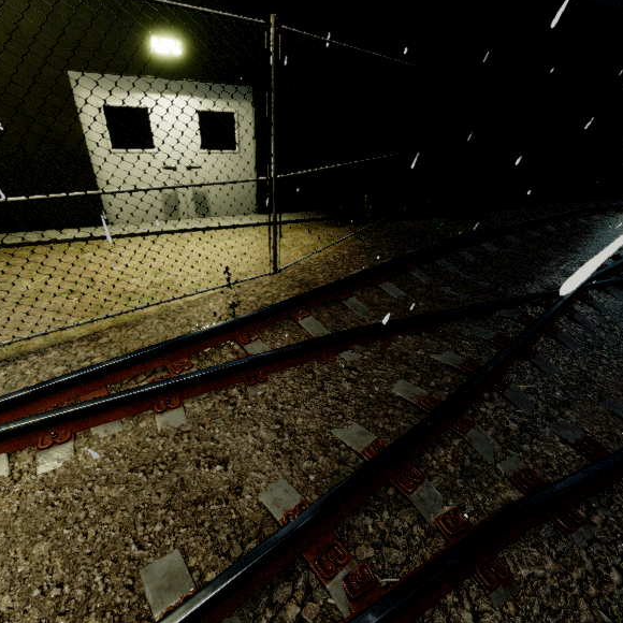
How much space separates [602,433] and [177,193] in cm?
760

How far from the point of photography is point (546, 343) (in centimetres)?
391

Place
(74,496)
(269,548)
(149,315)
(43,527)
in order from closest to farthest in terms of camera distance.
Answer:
(269,548) < (43,527) < (74,496) < (149,315)

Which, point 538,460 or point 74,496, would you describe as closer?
point 74,496

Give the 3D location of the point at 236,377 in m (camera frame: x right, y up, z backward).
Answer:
(-0.69, -0.62, -3.21)

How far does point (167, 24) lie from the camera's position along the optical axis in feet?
18.9

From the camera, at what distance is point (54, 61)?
5.44 metres

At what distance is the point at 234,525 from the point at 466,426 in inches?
74.6

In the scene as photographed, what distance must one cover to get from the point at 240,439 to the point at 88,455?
3.53ft

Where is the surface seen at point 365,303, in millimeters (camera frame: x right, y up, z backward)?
(721, 104, -4505)

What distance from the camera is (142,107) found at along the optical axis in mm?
6241

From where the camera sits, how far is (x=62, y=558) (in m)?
2.00

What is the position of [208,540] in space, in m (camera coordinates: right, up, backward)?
(-0.61, -1.38, -2.08)

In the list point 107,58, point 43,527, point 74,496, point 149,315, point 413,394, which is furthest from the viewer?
point 107,58

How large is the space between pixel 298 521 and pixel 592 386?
336 cm

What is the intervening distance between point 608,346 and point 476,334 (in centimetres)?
165

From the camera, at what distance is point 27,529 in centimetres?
211

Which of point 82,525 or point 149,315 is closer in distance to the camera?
point 82,525

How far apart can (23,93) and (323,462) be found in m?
7.02

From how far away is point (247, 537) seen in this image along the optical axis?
2.10 m

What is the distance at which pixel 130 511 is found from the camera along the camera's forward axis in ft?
7.27

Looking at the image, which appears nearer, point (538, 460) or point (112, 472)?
point (112, 472)

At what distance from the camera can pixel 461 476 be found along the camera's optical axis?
249 cm
